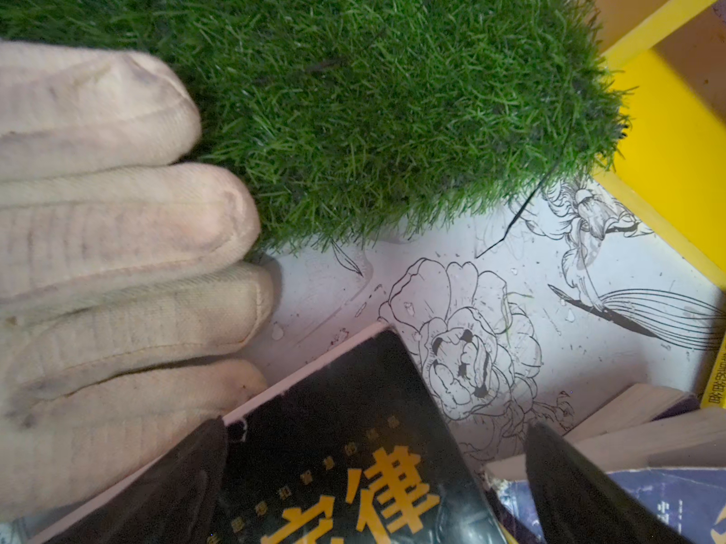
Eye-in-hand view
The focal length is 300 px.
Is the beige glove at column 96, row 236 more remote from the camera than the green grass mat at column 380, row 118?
No.

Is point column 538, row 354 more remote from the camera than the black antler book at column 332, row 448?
Yes.

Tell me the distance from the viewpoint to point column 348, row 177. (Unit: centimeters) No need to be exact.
Depth: 13 cm.

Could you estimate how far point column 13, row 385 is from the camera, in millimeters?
I'd estimate 101 mm.

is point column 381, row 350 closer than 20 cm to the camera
Yes.

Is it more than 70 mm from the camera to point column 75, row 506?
Yes.

